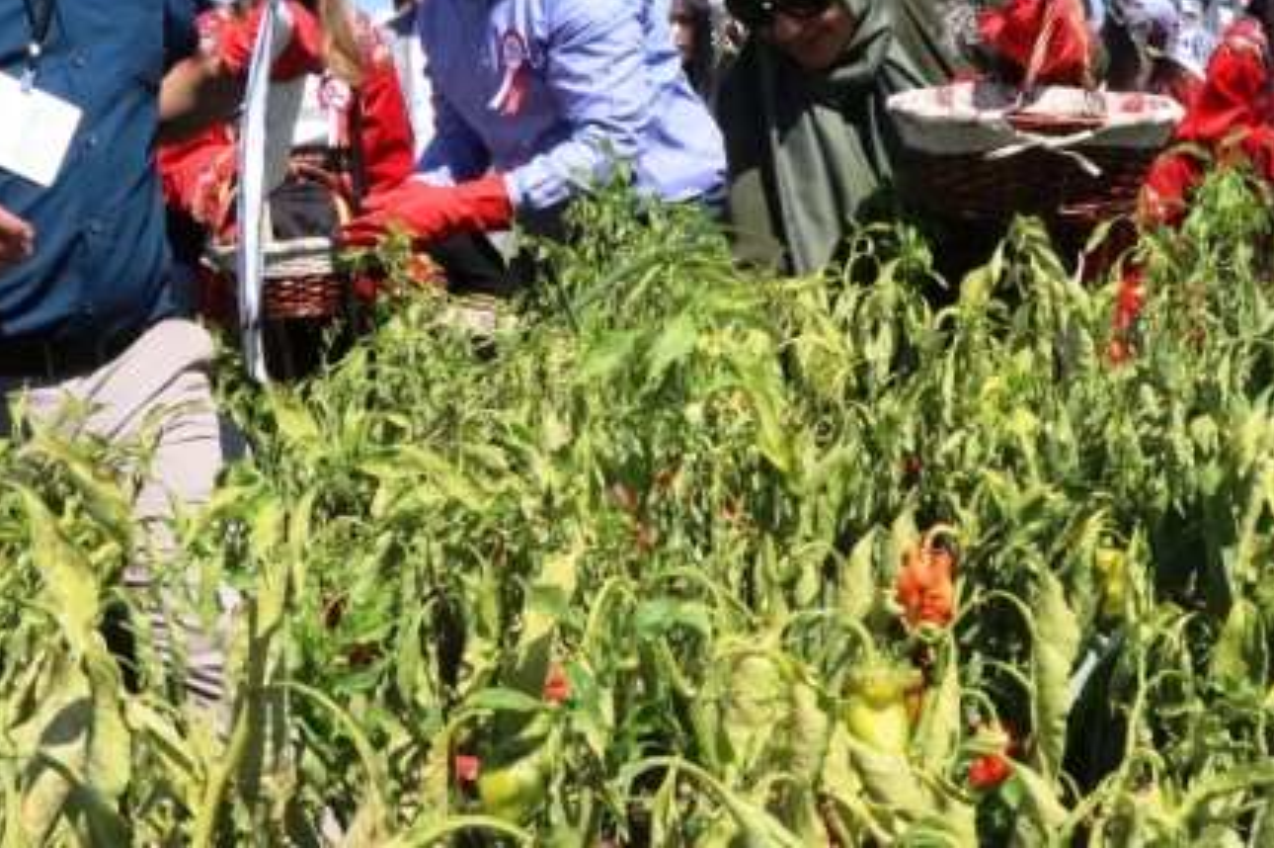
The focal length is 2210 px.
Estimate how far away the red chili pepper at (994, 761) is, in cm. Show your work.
Edge pixels: (997, 723), (979, 791)
True size: about 4.2 cm
Apparent size = sqrt((997 - 979)^2 + (791 - 723)^2) = 70 px
Distance from the camera = focal length * true size / apparent size = 2210 * 4.2 / 70 = 132.6 cm
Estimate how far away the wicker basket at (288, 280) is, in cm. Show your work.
Edge pixels: (202, 282), (348, 277)
True size: about 25.5 cm
Apparent size = sqrt((348 - 202)^2 + (282 - 277)^2) = 146 px
Distance from the camera = focal length * true size / apparent size = 2210 * 25.5 / 146 = 386.0 cm
